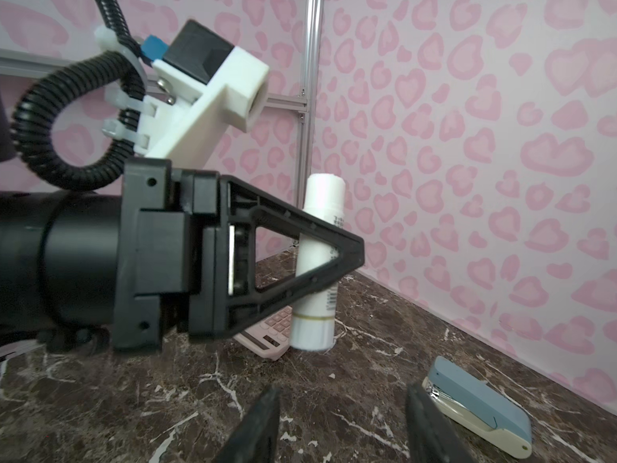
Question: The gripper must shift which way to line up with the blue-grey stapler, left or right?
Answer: right

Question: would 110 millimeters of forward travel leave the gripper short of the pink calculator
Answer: Yes

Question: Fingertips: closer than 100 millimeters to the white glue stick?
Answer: Yes

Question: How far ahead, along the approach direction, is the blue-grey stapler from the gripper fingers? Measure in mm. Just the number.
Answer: 175

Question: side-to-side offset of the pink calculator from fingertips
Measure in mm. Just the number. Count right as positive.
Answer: -129

